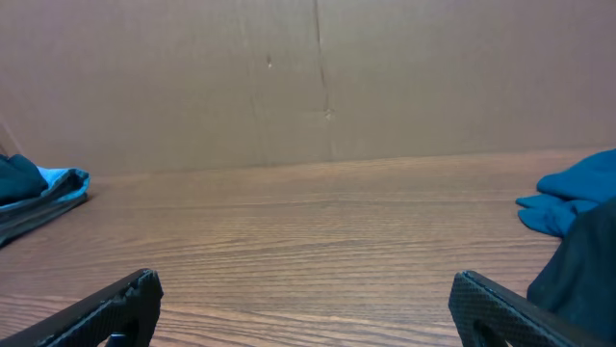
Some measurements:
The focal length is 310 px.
[request] Along the line the hand is pointing, how far ahead of the fingertips does the blue shirt seen at (568, 197) lie?
[1] 0.275 meters
[2] 0.600 meters
[reply] 1
[request] State the lateral offset of the blue shirt seen at (568, 197) with respect to the gripper tips.
[1] right 0.332 meters
[2] left 0.332 meters
[reply] 1
